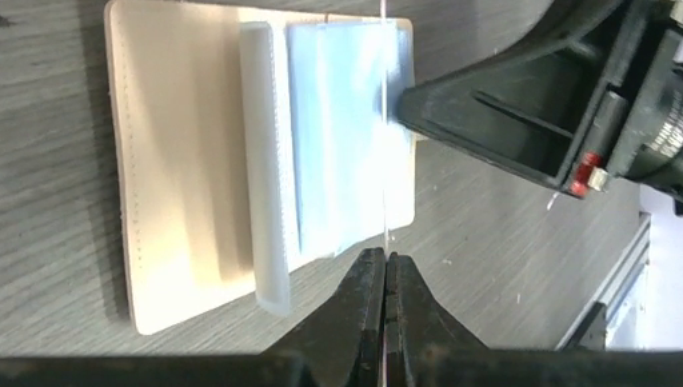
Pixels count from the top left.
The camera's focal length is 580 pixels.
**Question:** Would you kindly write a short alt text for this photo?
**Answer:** A beige holder with clear plastic sleeves lies open on a grey wood-grain surface near black robotic parts.

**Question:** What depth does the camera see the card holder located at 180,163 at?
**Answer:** Estimated at 20.3 centimeters.

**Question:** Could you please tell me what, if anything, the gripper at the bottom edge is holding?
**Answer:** Nothing that can be seen.

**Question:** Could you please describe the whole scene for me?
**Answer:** An open beige holder with translucent plastic sleeves lies on a grey wood-grain surface. A black mechanical part with a small red piece reaches in from the upper right, and dark gripper fingers point up from the bottom edge. A thin pale line runs vertically through the view.

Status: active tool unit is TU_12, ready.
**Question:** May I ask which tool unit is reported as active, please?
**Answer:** The active tool unit is TU_12.

